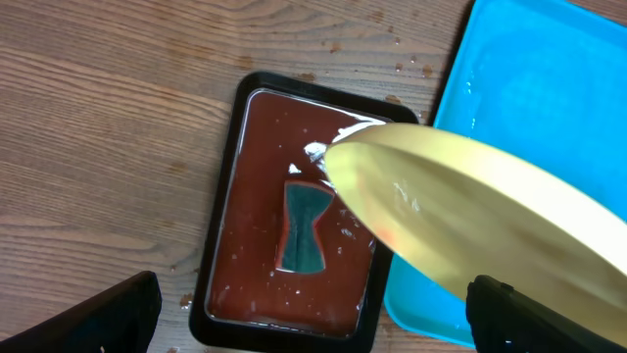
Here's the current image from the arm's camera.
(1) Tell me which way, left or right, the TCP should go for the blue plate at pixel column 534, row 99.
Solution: Right.
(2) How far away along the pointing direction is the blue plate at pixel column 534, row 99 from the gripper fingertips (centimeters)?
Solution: Around 31.1 centimeters.
